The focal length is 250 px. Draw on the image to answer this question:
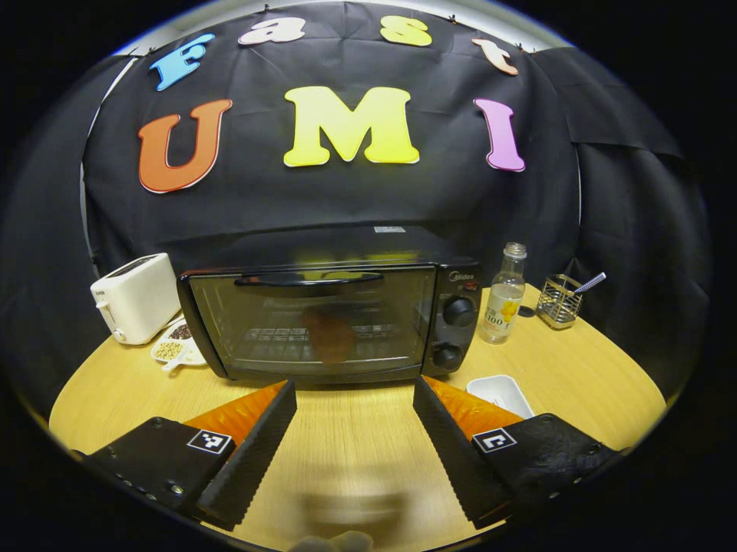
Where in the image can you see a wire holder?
(557,300)

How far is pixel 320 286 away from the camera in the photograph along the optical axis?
0.207 m

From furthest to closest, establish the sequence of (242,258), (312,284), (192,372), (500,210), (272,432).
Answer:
(500,210) → (192,372) → (242,258) → (312,284) → (272,432)

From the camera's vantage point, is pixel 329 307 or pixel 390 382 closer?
pixel 329 307

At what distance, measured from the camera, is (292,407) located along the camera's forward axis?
0.415 feet

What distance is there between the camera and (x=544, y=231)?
26.04 inches

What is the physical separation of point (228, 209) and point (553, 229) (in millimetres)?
988

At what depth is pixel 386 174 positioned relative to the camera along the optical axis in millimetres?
552

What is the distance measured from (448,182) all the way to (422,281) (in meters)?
0.485

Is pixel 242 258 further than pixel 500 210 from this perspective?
No

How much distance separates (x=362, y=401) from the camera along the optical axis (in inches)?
10.51

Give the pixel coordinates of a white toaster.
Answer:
(136, 298)

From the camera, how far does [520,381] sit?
26.3 cm

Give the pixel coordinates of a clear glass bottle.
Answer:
(505, 294)

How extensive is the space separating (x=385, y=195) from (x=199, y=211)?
18.22 inches

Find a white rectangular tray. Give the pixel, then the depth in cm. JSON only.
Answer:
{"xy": [499, 392], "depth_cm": 23.5}

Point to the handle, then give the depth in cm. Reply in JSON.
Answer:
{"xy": [308, 279], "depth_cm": 20.6}

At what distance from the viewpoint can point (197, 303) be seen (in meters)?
0.214

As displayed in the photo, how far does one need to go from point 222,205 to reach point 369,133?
41.3cm

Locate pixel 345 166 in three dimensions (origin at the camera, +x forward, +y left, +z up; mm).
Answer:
(531, 51, 297)

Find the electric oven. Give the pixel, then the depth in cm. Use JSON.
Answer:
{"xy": [328, 323], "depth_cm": 23.6}

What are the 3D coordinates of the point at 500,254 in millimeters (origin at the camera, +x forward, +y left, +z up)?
(670, -402, 74)

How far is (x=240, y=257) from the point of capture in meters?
0.251
